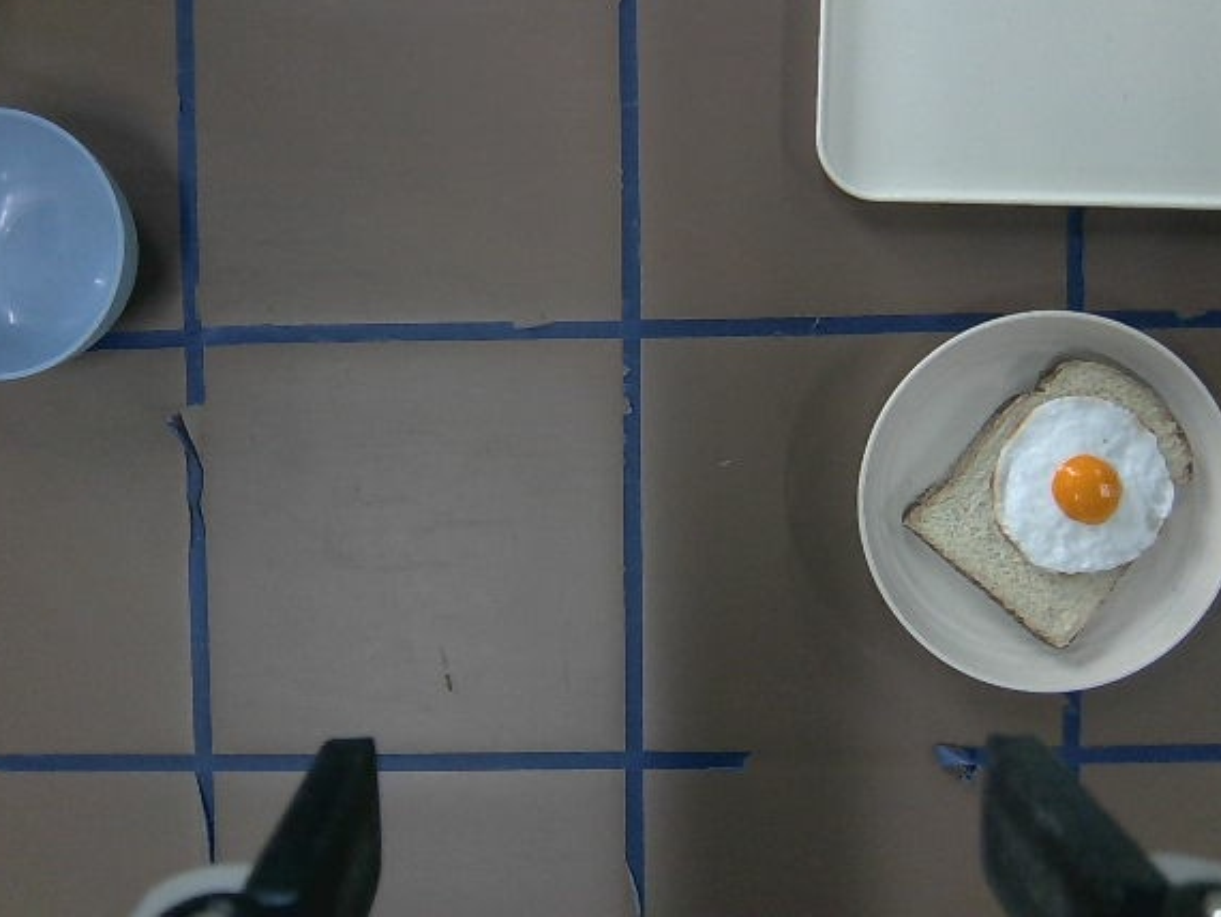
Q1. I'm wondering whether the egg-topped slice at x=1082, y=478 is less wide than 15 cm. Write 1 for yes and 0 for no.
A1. 1

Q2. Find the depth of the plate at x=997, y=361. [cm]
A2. 52.7 cm

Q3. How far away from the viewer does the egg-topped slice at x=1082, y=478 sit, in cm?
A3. 50.7 cm

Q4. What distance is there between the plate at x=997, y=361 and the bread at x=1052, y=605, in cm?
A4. 13.1 cm

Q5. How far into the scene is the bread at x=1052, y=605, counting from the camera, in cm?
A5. 51.9 cm

